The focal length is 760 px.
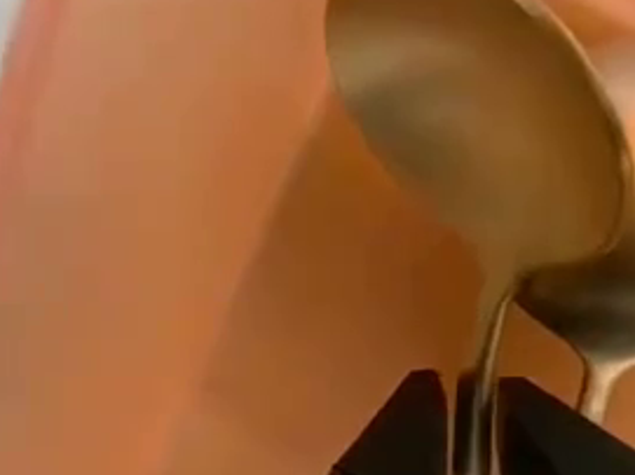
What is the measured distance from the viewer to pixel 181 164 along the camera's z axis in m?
0.111

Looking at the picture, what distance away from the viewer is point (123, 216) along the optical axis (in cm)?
11.5

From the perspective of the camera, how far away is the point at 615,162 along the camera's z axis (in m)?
0.086

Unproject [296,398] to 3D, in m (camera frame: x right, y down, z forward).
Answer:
(-0.003, 0.026, 0.120)

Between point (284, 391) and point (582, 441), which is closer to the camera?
point (582, 441)

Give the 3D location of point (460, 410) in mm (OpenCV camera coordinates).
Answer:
(21, 26, 110)

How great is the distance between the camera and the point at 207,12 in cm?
10.5

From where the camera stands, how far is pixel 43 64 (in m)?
0.110

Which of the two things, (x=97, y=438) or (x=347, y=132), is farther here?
(x=97, y=438)

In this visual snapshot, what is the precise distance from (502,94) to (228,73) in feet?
0.126

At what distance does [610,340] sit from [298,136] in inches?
2.00

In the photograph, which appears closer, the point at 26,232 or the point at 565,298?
the point at 565,298

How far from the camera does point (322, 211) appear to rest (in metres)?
0.110

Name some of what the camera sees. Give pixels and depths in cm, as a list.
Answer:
- gold spoon (476, 111): 9.1 cm

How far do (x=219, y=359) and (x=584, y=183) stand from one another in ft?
0.204

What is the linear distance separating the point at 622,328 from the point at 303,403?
0.167 ft

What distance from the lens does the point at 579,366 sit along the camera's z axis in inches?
4.26

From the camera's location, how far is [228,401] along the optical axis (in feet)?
0.400
